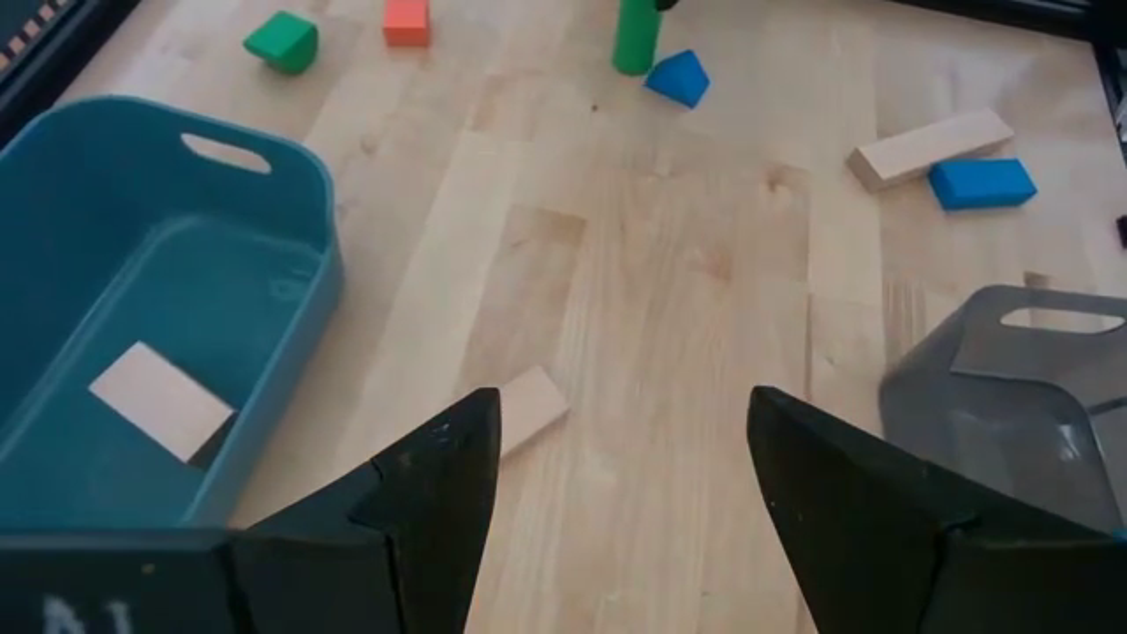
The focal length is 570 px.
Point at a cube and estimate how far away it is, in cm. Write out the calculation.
Pixel: (979, 184)
Opposite edges: (933, 187), (1031, 179)
Span in the image = sqrt((1031 - 933)**2 + (187 - 179)**2) = 98 px
True span ~ 6.5 cm
Depth = focal length * true span / span in the image = 570 * 6.5 / 98 = 37.8 cm
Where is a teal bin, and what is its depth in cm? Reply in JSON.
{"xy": [169, 249], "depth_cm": 32.0}
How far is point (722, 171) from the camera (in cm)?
38.1
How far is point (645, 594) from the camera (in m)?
0.266
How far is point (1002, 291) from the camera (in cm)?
25.9
